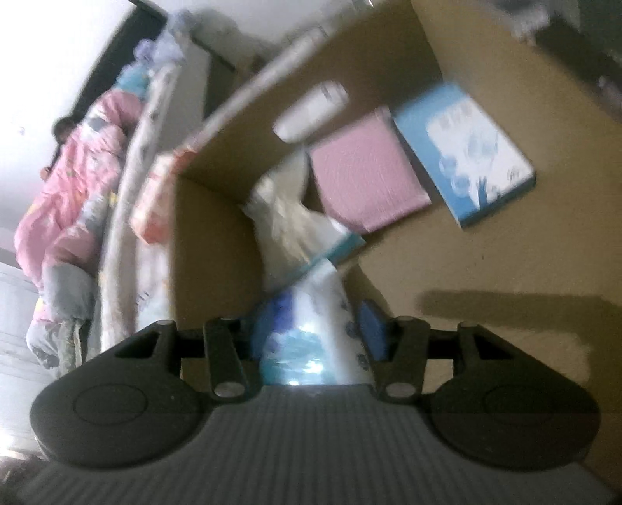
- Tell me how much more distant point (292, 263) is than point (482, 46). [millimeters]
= 118
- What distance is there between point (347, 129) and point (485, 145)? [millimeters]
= 126
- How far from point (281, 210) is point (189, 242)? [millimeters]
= 86
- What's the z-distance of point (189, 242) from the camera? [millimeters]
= 230
